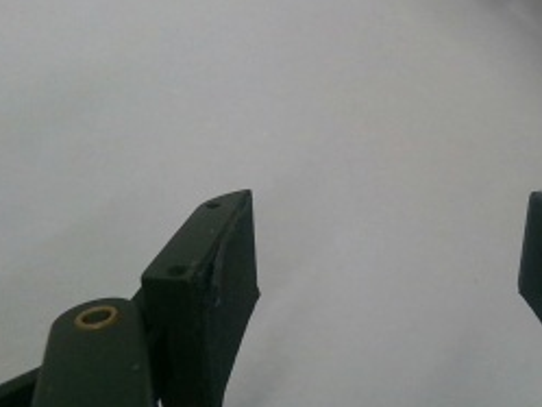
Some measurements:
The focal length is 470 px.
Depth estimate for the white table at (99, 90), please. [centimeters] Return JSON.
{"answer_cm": 20.1}
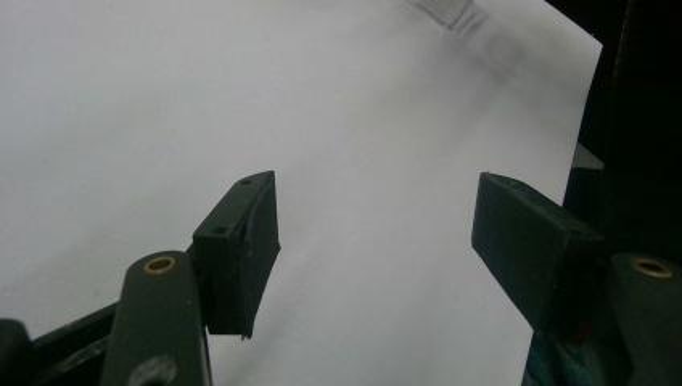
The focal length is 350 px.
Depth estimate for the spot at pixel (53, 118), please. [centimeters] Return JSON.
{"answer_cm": 16.6}
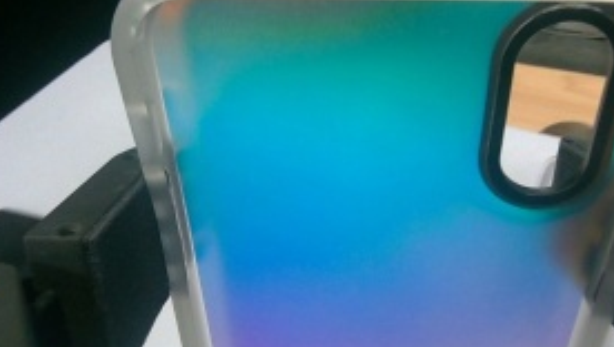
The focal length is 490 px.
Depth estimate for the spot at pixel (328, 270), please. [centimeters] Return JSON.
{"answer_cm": 8.8}
